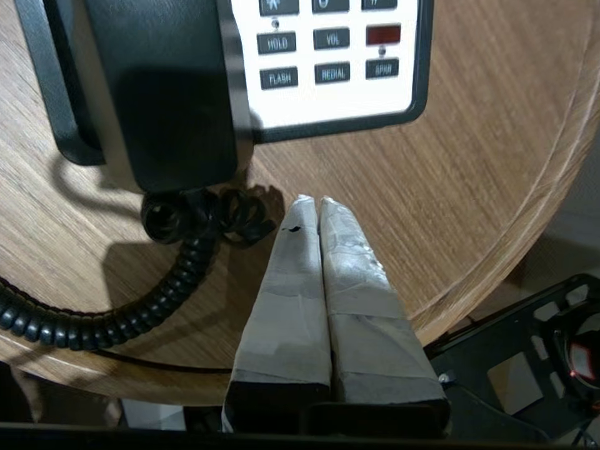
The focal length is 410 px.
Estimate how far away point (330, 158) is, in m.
0.198
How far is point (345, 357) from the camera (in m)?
0.080
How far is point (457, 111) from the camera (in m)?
0.210
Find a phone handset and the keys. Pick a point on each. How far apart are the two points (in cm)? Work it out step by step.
Phone handset: at (165, 94), depth: about 10.3 cm
Keys: at (330, 40), depth: about 14.7 cm
Offset across the image: about 5.9 cm
Depth offset = 14.7 - 10.3 = 4.4 cm
Straight-line distance = sqrt(offset across the image^2 + depth offset^2) = sqrt(5.9^2 + 4.4^2) = 7.4 cm
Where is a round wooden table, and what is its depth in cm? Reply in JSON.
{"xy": [471, 157], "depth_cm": 22.1}
